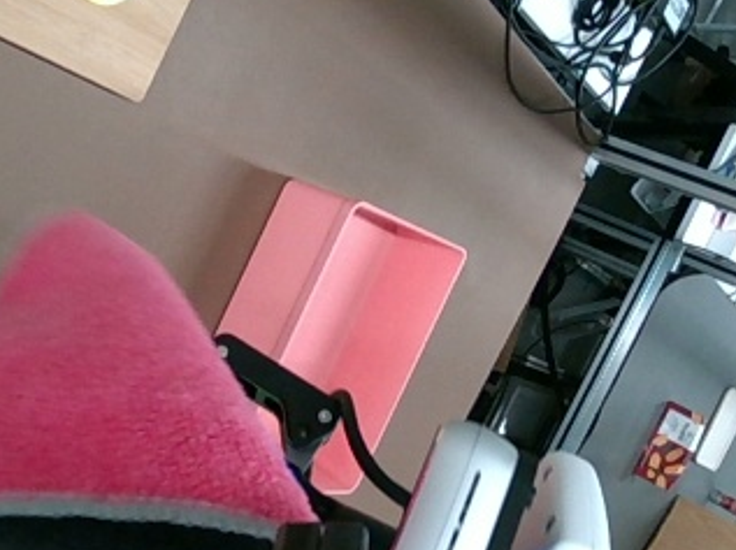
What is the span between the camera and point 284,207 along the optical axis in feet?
3.125

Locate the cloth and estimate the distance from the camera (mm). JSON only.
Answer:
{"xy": [56, 409], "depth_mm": 203}

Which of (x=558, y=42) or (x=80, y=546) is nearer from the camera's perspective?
(x=80, y=546)

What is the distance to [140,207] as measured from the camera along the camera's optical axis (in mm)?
816

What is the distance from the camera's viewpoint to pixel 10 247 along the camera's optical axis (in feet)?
2.395

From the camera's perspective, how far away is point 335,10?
90.2 centimetres

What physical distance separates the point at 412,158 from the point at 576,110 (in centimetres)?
38.8

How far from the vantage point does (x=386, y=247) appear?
114.0 cm

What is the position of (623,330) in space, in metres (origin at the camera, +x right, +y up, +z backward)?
(0.595, -0.128, -2.096)

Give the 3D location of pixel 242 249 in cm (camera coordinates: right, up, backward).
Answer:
(-13.0, 2.8, -94.2)

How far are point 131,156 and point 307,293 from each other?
242 mm

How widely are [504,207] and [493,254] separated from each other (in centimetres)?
7.5

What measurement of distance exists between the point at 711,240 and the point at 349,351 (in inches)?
53.39

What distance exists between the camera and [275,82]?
88.0cm

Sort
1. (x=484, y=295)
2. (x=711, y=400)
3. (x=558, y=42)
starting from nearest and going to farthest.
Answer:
(x=558, y=42), (x=484, y=295), (x=711, y=400)

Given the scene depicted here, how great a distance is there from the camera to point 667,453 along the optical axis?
254.3 centimetres

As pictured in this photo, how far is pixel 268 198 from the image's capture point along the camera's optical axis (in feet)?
3.078

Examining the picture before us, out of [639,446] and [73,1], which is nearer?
[73,1]
